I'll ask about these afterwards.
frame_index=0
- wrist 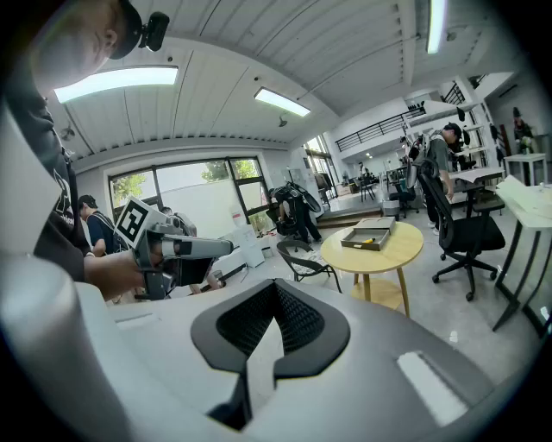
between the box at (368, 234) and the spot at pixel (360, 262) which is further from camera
box at (368, 234)
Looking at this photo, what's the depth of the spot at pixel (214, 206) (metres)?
2.78
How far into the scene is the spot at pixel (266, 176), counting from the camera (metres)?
3.64
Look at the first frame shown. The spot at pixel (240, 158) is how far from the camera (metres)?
3.29
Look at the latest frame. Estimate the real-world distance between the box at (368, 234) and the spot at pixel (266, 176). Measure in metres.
3.30
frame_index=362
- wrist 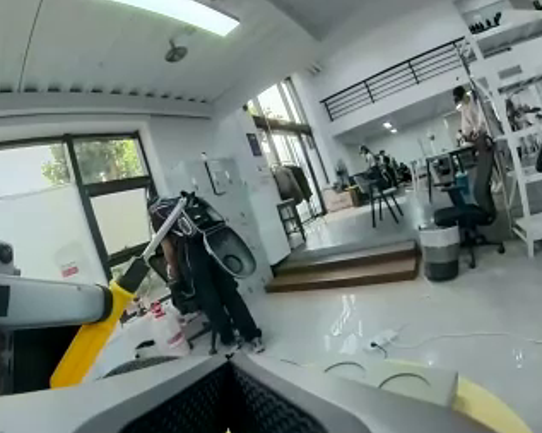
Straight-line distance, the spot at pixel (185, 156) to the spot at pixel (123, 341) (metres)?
2.40
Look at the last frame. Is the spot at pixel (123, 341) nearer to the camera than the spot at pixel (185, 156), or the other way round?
spot at pixel (123, 341)
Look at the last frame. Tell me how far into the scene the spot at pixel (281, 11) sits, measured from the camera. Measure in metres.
2.09
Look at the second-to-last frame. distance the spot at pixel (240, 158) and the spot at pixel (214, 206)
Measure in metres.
1.51
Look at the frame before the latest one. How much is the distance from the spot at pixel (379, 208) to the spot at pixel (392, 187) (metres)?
2.04
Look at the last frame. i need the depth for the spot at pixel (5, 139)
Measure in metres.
1.77
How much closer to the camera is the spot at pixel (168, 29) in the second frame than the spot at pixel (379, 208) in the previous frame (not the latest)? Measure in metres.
0.79
